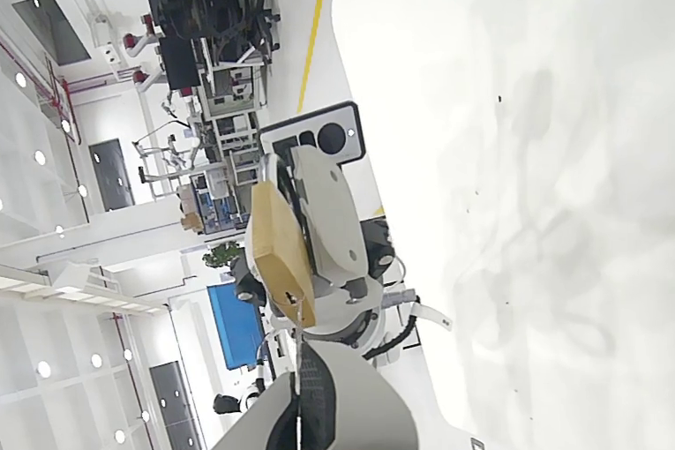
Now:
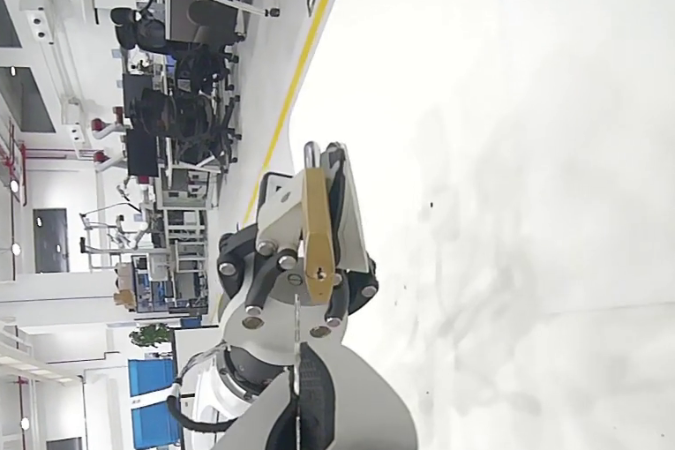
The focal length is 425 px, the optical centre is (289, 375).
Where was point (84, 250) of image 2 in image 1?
[144, 179]
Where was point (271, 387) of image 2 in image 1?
moved
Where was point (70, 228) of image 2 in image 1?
[126, 158]
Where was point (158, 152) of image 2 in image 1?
[195, 56]
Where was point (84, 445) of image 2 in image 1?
[181, 367]
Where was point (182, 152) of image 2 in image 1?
[219, 50]
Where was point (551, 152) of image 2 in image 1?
[631, 31]
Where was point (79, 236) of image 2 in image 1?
[137, 166]
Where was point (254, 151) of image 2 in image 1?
[296, 31]
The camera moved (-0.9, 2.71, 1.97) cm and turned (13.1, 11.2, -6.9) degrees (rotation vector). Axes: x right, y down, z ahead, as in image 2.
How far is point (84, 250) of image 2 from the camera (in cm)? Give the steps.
Same point in image 1: (144, 179)
Lens distortion: too large to triangulate
Estimated depth ≈ 598.8 cm
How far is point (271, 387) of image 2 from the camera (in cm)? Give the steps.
Same point in image 1: it moved, so can't triangulate
Estimated depth ≈ 12.0 cm
